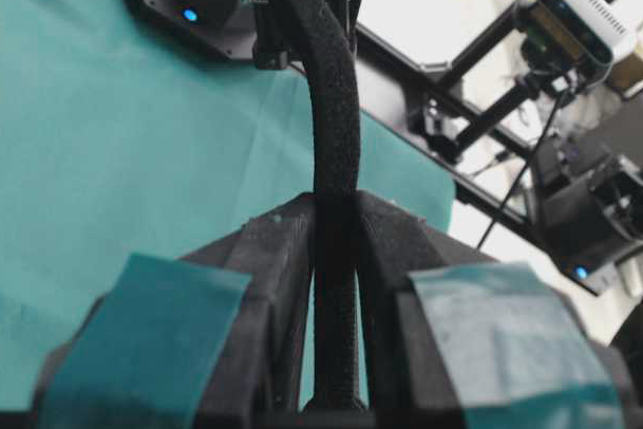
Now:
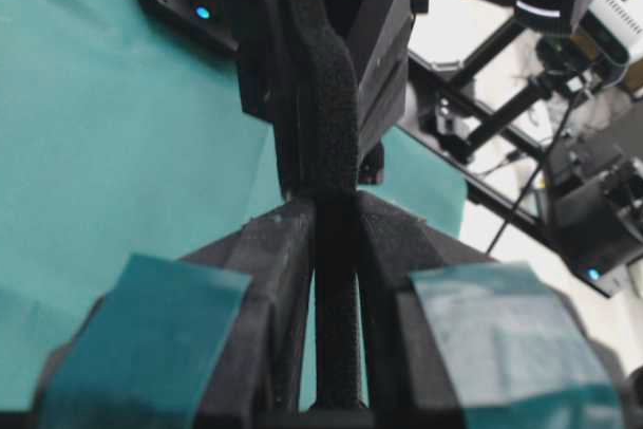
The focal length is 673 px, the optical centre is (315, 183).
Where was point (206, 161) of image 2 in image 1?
[194, 162]
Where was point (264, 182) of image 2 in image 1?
[252, 183]
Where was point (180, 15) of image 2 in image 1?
[167, 17]
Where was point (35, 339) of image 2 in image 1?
[22, 340]
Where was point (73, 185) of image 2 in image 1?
[60, 187]
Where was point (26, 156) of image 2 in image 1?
[13, 158]
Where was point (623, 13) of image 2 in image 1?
[606, 13]
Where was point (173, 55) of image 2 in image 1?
[161, 57]
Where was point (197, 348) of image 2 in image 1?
on the gripper
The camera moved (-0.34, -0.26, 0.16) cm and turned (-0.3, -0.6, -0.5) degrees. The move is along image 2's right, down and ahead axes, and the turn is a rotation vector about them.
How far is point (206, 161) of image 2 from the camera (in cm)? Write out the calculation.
Match in image 1: (194, 162)
Lens distortion: small
Without the rotation = (194, 162) rotated by (0.3, 0.6, 0.5) degrees = (201, 157)
Parallax in x = 201 − 206 = -5 px, too small to triangulate
Estimated depth ≈ 50.3 cm
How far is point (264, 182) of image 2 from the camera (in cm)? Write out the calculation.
Match in image 1: (252, 183)
Lens distortion: small
Without the rotation = (252, 183) rotated by (0.3, 0.6, 0.5) degrees = (259, 179)
Parallax in x = 259 − 264 = -5 px, too small to triangulate
Estimated depth ≈ 52.9 cm
